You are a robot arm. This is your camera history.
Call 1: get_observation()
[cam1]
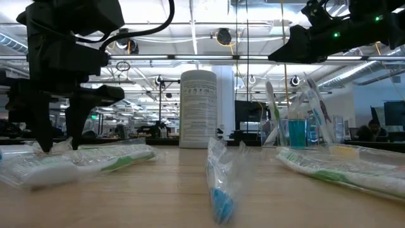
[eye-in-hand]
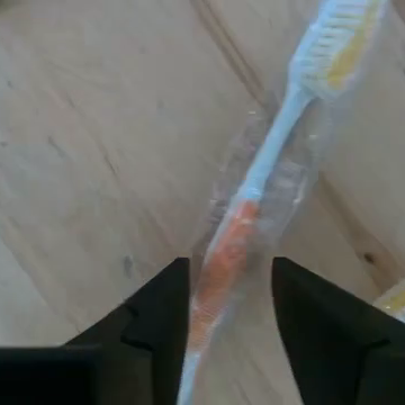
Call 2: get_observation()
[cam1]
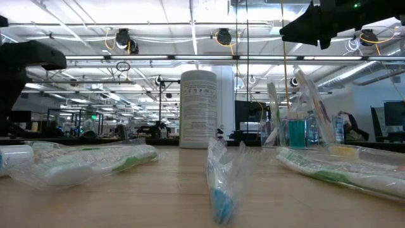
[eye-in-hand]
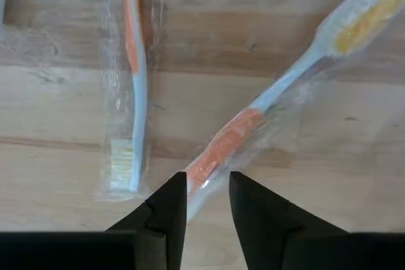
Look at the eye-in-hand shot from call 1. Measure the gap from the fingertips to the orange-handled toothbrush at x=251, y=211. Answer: My estimate: 1.9cm.
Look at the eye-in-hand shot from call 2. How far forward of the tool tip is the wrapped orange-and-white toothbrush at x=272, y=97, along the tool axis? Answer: 1.5cm ahead.
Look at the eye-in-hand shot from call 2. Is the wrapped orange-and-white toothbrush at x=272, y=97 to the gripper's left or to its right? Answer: My answer: right.
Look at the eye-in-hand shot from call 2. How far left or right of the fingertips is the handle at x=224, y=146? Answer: Around 1.0cm right.
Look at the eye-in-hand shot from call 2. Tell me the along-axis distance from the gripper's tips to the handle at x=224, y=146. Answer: 2.1cm.
